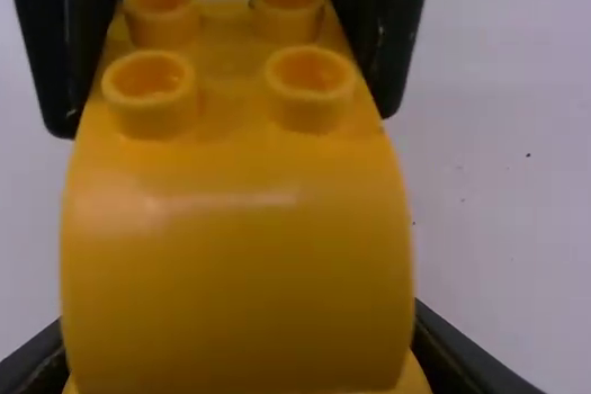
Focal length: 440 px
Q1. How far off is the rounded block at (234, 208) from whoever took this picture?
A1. 4 cm

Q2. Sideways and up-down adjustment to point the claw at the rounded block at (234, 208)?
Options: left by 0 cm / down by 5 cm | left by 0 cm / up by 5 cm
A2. left by 0 cm / up by 5 cm

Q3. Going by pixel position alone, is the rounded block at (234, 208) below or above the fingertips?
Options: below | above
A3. above

